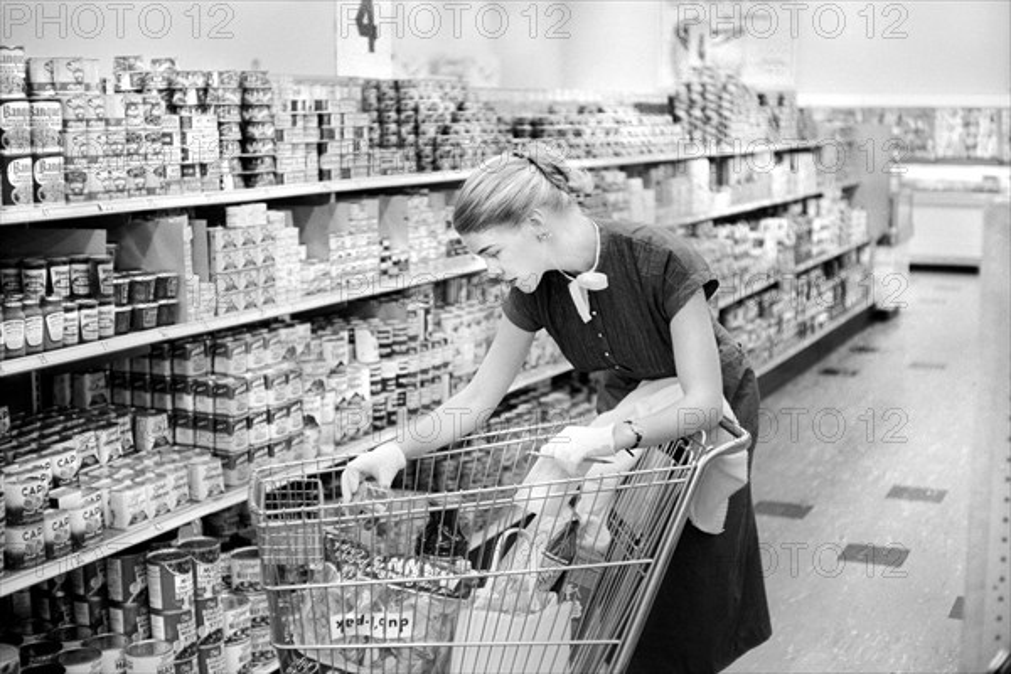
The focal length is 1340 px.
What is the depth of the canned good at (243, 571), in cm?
412.9
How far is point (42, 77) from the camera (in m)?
3.39
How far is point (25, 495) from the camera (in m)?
3.36
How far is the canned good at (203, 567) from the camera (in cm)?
388.1
